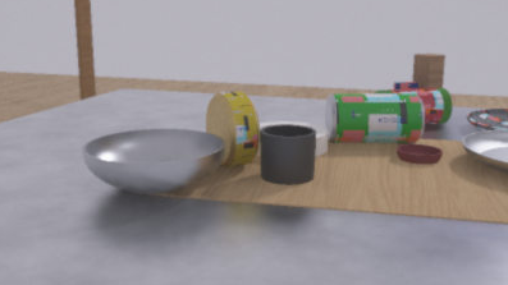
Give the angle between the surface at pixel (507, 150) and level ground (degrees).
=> 2
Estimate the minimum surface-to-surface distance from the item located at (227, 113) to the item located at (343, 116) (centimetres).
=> 13
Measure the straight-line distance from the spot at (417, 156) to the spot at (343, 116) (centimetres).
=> 11
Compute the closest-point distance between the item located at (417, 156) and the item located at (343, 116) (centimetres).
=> 3
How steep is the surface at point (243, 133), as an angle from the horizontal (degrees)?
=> 84
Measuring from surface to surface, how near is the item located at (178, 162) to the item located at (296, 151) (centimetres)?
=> 4
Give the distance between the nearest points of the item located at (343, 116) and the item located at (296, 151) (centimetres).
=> 11
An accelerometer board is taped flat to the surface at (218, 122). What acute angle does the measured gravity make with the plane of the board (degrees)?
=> 0
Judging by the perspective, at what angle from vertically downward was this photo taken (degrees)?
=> 76
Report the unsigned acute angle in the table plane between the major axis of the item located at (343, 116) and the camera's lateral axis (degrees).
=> 2
